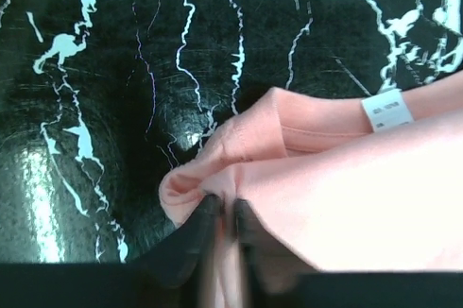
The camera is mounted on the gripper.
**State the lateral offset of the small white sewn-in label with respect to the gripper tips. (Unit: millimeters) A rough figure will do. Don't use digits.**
Right by eighty-one millimetres.

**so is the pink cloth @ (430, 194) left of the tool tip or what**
Nope.

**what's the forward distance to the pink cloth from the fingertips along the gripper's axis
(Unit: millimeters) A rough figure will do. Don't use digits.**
Twenty-one millimetres.

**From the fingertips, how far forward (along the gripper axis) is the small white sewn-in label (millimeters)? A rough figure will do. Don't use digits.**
Sixty millimetres.

